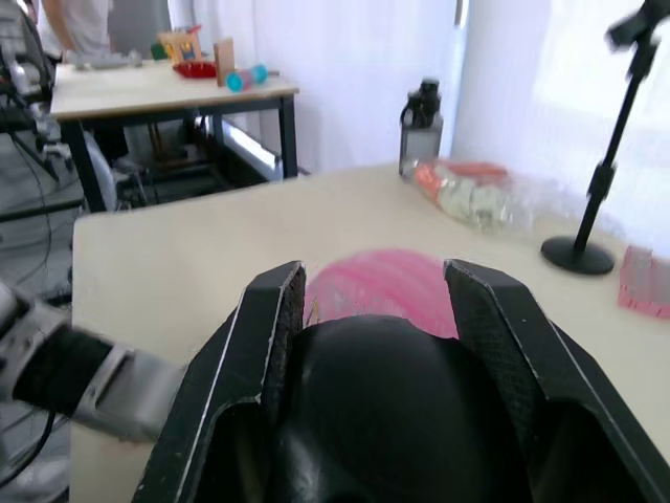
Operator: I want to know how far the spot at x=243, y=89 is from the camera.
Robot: Around 1.52 meters.
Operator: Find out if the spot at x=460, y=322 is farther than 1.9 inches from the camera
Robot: Yep.
